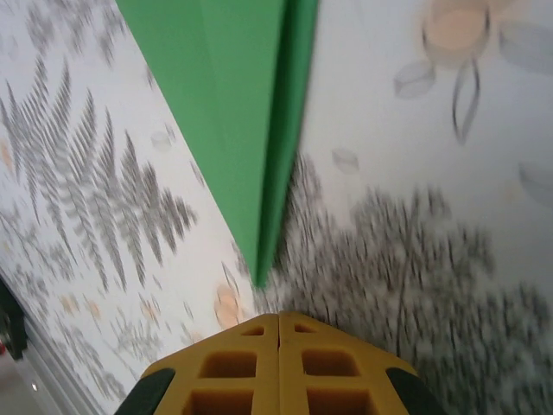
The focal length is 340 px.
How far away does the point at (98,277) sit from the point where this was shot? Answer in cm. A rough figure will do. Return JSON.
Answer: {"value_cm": 16}
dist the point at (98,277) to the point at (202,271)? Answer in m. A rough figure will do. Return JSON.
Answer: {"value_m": 0.08}
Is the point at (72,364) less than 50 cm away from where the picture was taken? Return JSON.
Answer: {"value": true}
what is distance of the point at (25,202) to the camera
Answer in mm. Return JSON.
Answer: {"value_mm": 202}
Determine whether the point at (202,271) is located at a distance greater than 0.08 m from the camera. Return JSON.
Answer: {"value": true}
